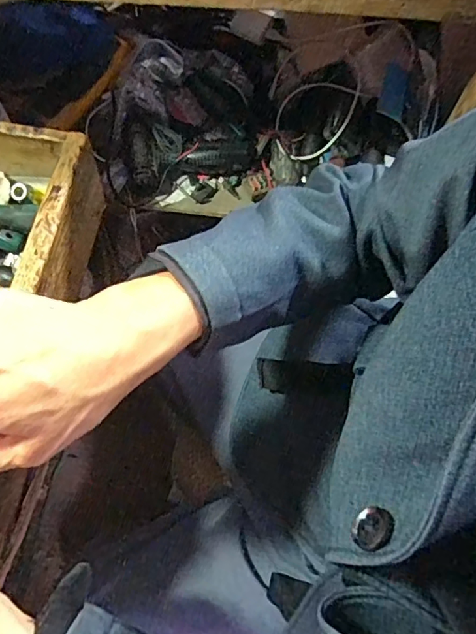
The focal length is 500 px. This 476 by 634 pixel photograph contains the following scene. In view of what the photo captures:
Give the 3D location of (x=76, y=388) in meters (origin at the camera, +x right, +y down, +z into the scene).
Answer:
(-0.089, 0.038, 0.271)

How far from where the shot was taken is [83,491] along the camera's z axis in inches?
22.86

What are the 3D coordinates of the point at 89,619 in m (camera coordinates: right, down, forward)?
(-0.089, 0.175, 0.310)

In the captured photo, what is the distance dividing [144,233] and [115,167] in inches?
10.02

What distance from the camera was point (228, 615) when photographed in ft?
1.617

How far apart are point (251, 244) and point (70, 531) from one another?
1.320ft

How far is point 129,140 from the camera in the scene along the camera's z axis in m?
0.707

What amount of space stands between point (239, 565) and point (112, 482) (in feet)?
0.577

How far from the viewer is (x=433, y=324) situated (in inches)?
9.74

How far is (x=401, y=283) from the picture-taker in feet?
1.209

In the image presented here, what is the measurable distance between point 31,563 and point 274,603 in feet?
0.806

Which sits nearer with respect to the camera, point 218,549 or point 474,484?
point 474,484

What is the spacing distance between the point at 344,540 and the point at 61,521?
1.259 ft

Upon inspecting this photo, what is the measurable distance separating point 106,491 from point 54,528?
2.60 inches

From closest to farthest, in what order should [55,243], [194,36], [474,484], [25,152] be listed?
[474,484], [55,243], [25,152], [194,36]

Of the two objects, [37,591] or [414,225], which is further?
[37,591]

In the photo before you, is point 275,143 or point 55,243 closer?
point 55,243

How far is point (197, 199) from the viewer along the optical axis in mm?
744

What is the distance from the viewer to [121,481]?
1.954ft

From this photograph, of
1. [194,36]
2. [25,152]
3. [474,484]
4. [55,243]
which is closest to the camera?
[474,484]

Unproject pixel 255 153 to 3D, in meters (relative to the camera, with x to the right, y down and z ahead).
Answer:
(0.025, -0.252, 0.747)

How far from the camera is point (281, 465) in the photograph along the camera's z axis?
0.515 meters

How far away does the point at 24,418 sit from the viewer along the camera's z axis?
262 millimetres
